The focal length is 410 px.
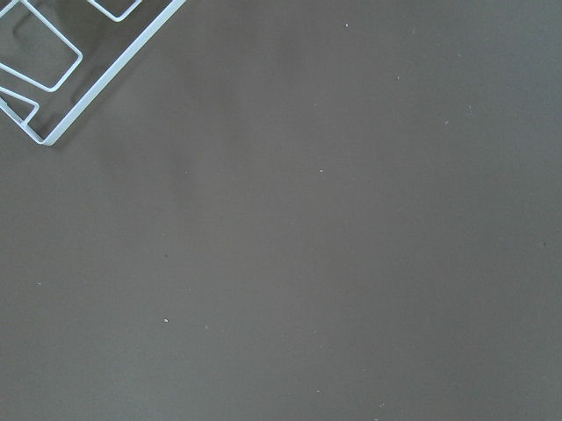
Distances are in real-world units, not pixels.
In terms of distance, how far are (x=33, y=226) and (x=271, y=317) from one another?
240 mm

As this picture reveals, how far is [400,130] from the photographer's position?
0.374 metres

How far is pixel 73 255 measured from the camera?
1.264ft

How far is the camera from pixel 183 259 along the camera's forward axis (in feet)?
1.257

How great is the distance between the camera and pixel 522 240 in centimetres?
37.6

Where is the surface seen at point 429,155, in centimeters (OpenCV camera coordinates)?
(13.6, -5.3, 37.4)

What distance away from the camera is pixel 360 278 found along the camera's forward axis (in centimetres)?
38.1

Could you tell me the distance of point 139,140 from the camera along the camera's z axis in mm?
379

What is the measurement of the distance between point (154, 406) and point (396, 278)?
10.26 inches

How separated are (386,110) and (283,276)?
18.1cm

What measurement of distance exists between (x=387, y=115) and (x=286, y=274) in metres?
0.173

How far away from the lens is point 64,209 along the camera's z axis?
1.258 feet

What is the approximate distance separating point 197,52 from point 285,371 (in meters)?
0.309

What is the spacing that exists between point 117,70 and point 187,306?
0.229m

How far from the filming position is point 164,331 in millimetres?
387

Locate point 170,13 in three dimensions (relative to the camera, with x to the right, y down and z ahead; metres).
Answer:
(-0.101, -0.182, 0.372)

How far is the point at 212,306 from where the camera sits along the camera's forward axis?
0.385 metres

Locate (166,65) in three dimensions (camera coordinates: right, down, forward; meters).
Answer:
(-0.106, -0.136, 0.375)
